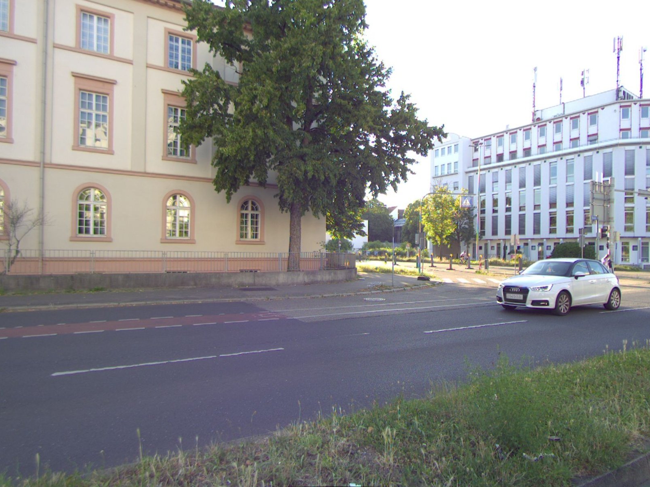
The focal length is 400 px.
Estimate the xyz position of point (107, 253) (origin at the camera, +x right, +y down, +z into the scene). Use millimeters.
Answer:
(-9617, 438, 18136)

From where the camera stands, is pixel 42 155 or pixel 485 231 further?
pixel 485 231

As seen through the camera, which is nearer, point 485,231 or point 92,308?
point 92,308

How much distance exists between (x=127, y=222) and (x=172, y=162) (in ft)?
11.2

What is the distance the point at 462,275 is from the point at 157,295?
2126cm

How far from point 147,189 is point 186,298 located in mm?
8336

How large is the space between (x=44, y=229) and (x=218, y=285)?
7.89m

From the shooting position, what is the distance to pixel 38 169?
55.5 feet

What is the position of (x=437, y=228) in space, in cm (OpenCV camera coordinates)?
(1524, -190, 5352)

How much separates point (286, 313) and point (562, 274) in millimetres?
7232

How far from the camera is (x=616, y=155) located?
2040 inches

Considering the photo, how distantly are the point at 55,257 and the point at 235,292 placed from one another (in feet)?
28.9

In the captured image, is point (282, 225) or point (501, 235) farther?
point (501, 235)

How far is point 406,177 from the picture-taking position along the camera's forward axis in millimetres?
18739

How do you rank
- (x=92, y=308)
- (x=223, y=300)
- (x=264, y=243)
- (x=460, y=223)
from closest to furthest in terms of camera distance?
(x=92, y=308) < (x=223, y=300) < (x=264, y=243) < (x=460, y=223)

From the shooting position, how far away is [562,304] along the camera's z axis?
10.1m

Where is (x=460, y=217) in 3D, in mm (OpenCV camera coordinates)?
(23165, -4192, 67348)

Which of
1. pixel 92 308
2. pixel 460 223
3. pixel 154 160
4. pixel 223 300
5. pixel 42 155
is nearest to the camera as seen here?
pixel 92 308

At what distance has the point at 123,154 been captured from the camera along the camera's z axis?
1855 cm

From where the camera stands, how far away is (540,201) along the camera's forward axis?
59.9m

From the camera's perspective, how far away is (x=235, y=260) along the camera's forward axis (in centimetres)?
2074

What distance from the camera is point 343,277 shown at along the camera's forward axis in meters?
20.4

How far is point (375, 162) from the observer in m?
17.2
